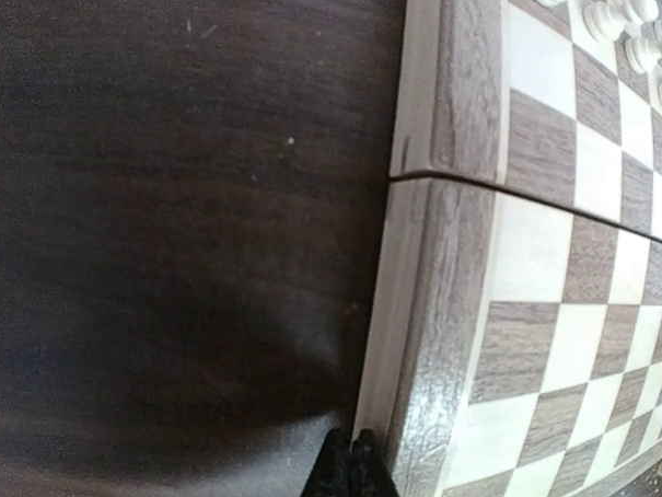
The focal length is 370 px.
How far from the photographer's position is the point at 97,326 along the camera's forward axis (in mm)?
85

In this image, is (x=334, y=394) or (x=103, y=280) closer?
(x=103, y=280)

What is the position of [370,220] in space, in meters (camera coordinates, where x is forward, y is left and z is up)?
(0.104, -0.011, 0.008)

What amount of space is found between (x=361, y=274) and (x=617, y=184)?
10.9 centimetres

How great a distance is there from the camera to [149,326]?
89 millimetres

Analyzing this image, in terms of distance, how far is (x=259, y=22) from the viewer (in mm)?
90

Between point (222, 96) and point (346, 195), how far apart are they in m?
0.043

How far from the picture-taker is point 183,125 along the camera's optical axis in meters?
0.087

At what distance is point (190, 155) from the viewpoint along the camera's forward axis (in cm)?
8.9

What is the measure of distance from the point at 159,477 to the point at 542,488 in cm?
15.6

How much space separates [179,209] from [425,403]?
0.081 meters

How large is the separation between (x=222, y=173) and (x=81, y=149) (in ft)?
0.131

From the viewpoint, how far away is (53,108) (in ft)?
0.249

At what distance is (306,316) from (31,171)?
0.289ft

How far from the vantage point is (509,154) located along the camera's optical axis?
0.093 metres

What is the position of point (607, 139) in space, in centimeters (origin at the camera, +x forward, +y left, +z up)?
(10.9, -10.5, 4.2)

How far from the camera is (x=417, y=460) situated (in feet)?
0.294

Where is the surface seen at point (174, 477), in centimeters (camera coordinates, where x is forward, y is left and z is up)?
(9.3, 4.9, -7.1)

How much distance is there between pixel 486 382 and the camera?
0.321 feet
